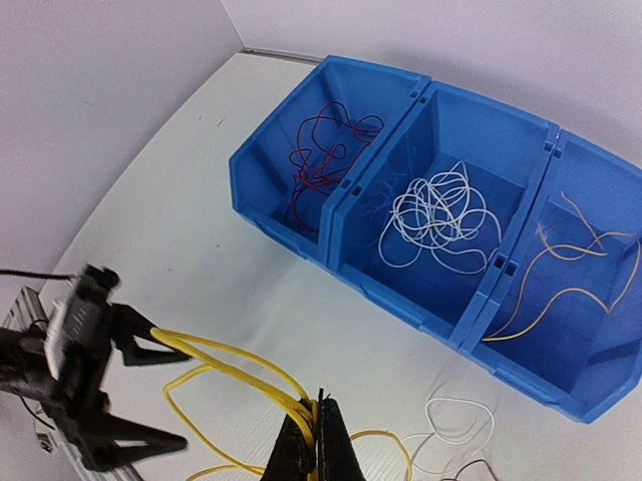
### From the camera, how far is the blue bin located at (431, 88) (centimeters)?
35 cm

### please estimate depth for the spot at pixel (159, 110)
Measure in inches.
26 in

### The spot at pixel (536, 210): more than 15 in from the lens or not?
no

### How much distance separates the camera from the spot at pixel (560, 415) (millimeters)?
262 mm

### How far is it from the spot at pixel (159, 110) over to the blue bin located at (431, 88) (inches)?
22 in

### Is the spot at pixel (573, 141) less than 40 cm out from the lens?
yes

